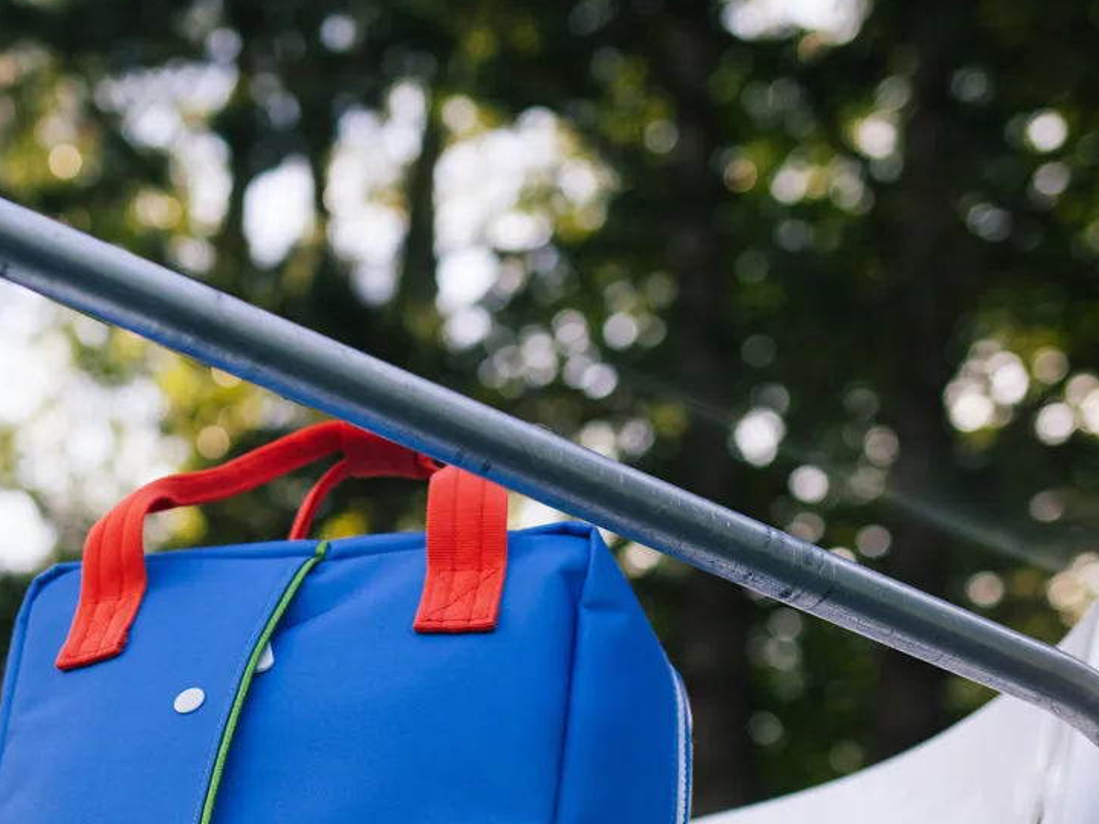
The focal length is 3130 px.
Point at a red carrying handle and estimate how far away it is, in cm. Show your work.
Pixel: (358, 459)
Opposite edges: (83, 558), (505, 514)
Apparent span = √((505 − 83)² + (558 − 514)²) = 424 px
Actual span ≈ 17.4 cm
Depth = focal length × actual span / apparent span = 3130 × 17.4 / 424 = 128.4 cm
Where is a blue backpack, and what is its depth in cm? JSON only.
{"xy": [335, 792], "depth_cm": 115.1}
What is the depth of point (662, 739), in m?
1.160
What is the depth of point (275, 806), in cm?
116.1
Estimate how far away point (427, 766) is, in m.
1.138
